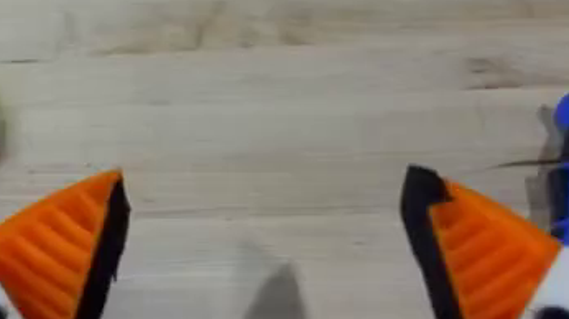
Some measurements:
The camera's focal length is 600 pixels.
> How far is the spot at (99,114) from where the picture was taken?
46.4 centimeters
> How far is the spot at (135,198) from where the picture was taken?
44.0 centimeters
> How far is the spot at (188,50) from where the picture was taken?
47.7 centimeters
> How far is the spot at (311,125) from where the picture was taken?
44.8 centimeters
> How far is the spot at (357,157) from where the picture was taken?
43.7 centimeters
